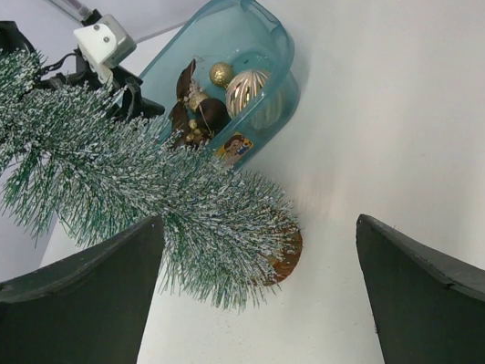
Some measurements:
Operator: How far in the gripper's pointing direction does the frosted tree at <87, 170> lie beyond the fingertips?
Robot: The frosted tree at <87, 170> is 8.0 cm ahead.
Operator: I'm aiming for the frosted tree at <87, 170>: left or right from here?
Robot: Pretty sure it's left.
